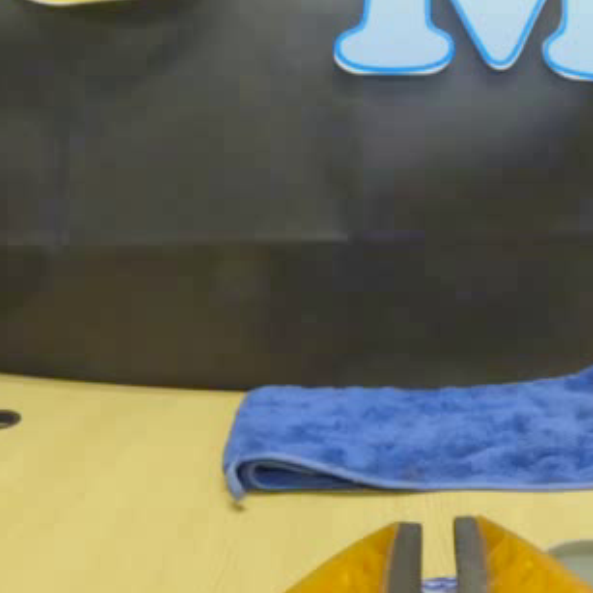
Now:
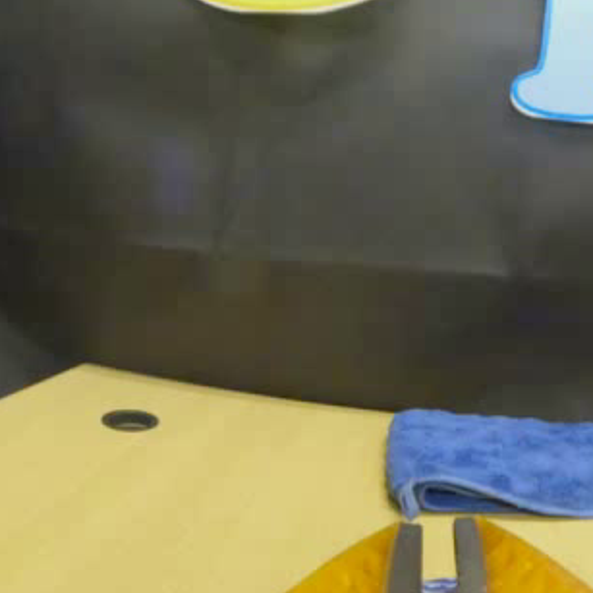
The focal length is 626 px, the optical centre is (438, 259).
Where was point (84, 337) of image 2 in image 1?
out of view
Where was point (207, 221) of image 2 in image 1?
[50, 214]
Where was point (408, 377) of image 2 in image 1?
[260, 354]
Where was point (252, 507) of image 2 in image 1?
[90, 495]
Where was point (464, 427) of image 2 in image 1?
[311, 401]
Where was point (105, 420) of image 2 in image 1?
out of view
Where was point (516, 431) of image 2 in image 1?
[367, 402]
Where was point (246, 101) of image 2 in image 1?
[75, 91]
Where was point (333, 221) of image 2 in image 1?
[166, 201]
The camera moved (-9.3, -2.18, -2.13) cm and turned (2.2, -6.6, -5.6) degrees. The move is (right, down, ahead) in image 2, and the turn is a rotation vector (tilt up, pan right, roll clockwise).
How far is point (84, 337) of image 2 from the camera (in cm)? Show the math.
Same point in image 1: out of view, so can't triangulate
Depth ≈ 67.6 cm
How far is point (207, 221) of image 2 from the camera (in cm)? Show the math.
Same point in image 1: (50, 214)
Lens distortion: too large to triangulate
Depth ≈ 65.1 cm
